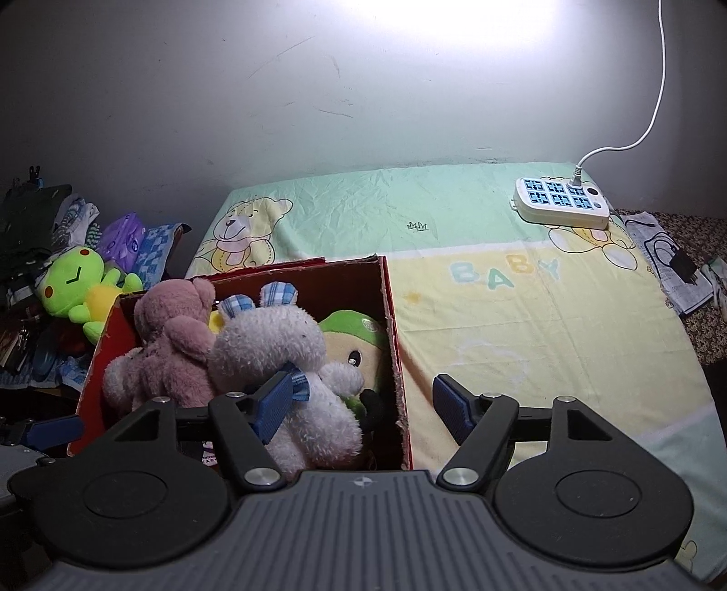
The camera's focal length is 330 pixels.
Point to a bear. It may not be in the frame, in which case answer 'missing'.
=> (173, 337)
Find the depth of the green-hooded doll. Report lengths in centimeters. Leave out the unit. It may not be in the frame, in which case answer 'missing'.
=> 24.9
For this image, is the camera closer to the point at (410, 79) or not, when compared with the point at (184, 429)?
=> no
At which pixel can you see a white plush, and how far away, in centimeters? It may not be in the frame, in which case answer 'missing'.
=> (282, 359), 19.2 cm
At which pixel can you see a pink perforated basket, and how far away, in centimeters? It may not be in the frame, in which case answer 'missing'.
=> missing
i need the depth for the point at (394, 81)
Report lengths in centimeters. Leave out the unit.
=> 50.0
